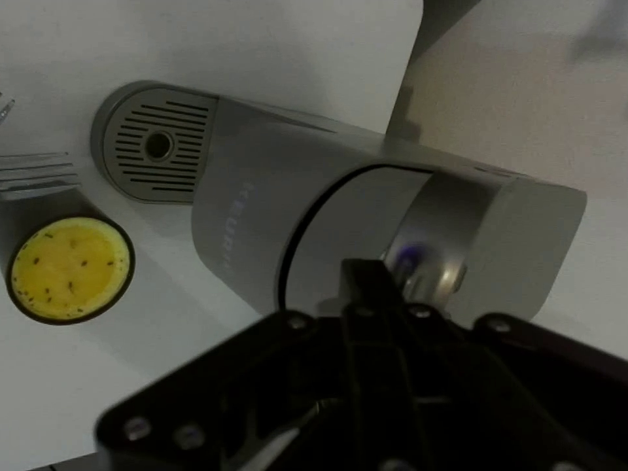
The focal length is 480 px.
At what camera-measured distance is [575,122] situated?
2.417 ft

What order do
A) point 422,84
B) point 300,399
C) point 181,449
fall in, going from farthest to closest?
point 422,84, point 300,399, point 181,449

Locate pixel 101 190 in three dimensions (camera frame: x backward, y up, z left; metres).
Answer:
(-0.428, 0.042, 0.195)

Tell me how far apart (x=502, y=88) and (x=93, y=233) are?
2.315 feet

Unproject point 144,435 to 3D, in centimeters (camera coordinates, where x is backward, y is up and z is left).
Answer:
(-8.1, -3.4, 2.9)

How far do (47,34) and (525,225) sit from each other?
0.371 metres

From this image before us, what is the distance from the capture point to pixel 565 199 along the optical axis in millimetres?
361

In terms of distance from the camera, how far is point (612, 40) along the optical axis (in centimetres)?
69.6

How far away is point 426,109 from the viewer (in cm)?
91.9

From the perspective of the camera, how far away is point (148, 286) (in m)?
0.504

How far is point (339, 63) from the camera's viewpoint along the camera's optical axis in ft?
1.818

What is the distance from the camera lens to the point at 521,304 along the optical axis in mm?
383

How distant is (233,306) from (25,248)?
308 millimetres

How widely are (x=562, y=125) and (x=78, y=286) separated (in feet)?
2.322

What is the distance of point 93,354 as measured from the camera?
49.6 centimetres

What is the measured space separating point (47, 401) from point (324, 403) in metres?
0.471

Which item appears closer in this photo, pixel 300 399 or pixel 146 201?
pixel 300 399

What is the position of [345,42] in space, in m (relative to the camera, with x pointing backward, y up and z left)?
(-0.548, 0.218, -0.034)

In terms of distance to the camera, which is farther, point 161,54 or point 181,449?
point 161,54

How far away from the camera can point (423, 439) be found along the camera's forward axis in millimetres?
76

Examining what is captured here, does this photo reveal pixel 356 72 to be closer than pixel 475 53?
Yes

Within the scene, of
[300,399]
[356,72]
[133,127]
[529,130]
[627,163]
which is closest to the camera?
[300,399]

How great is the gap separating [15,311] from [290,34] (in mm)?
379
